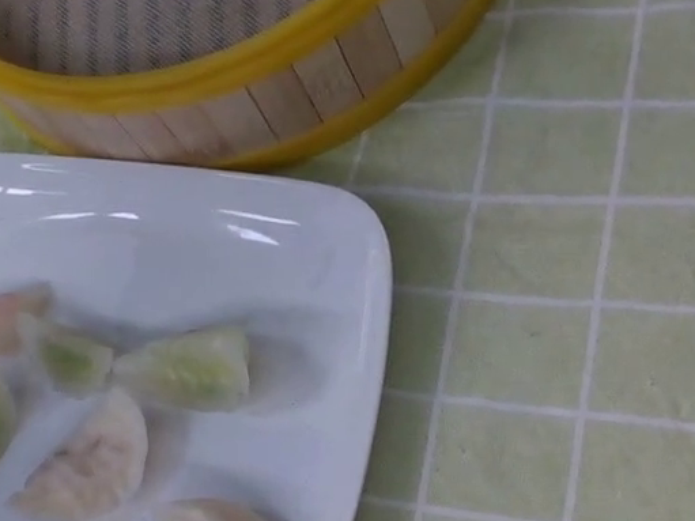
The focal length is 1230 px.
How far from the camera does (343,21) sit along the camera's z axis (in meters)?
0.438

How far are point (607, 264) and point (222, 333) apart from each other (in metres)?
0.134

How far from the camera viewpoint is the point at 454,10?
479mm

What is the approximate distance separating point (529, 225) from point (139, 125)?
148 mm

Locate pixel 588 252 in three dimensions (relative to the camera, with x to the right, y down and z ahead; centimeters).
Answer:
(8.2, -0.2, 44.3)

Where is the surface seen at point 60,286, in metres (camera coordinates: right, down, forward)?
(-0.115, 0.010, 0.488)

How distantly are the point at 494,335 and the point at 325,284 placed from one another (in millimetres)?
63

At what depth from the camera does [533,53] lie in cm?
48.3

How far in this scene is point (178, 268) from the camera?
0.475 metres

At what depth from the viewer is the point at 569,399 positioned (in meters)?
0.422

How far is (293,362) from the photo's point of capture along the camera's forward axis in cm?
44.6

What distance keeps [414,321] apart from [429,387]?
26 millimetres

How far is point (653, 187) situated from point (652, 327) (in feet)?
0.171

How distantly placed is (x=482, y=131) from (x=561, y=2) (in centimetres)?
6.0

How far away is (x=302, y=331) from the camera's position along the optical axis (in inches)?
17.74

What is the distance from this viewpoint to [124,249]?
486 millimetres

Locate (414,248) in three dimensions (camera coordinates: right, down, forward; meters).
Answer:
(0.024, -0.004, 0.460)

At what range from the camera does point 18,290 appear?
1.616ft
